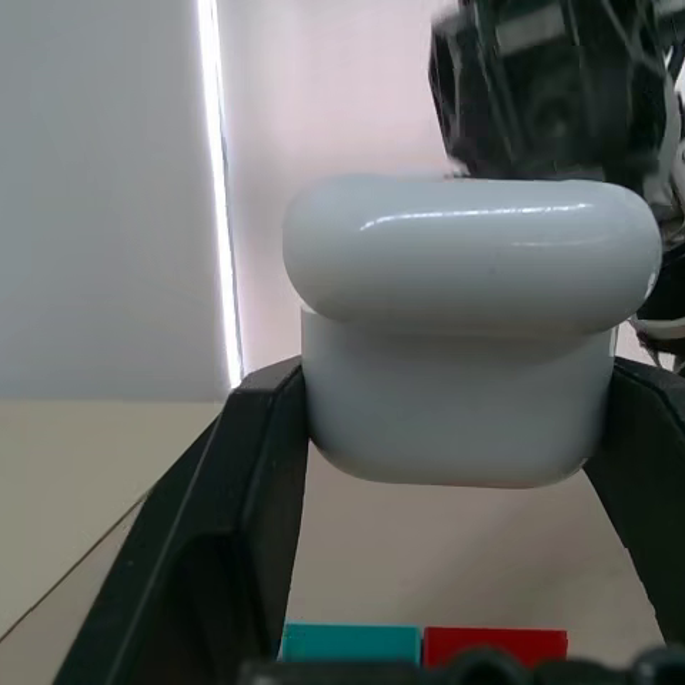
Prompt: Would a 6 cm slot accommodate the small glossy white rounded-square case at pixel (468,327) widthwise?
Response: yes

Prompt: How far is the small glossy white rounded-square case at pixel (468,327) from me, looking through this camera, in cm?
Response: approx. 7.7 cm

